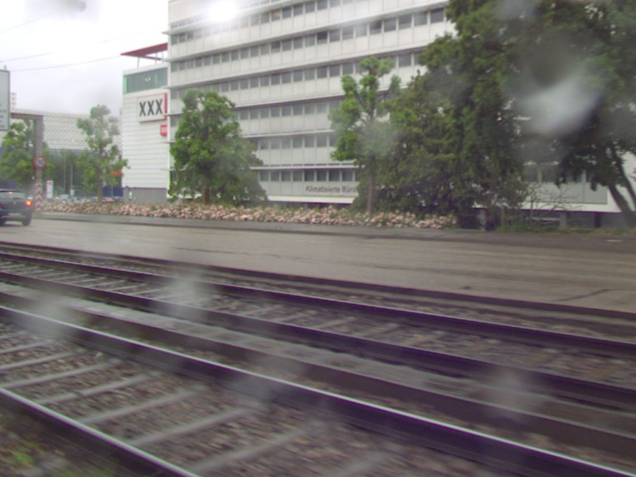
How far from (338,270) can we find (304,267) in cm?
94

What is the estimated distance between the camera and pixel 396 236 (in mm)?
22262

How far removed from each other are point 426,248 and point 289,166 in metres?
57.9

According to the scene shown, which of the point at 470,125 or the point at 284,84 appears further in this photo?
the point at 284,84

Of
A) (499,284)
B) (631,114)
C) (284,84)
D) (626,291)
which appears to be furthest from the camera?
(284,84)

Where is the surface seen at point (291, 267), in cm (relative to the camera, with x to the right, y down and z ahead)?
(-48, 50, 1327)

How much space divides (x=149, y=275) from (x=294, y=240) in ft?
28.5

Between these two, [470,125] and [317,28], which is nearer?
[470,125]

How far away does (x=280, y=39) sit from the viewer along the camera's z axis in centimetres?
7412

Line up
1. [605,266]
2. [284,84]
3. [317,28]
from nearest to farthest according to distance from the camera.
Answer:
[605,266], [317,28], [284,84]

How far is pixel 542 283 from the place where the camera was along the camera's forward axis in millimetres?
10666

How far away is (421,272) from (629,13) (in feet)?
36.8

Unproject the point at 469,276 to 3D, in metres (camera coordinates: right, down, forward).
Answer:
(2.47, 0.59, 11.51)

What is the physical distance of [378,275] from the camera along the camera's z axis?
471 inches

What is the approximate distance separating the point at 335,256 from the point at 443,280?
14.2 ft

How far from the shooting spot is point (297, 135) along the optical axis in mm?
72935

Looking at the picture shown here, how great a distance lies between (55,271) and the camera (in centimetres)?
1406

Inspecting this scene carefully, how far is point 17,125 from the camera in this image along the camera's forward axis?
51.8 m

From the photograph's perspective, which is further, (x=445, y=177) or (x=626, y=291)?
(x=445, y=177)

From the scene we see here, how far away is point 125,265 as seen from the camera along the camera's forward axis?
1438cm

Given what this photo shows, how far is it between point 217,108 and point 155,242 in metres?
16.5

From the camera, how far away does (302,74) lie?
7256 centimetres

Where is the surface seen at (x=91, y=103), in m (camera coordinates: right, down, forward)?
(-13.65, -7.97, 42.91)
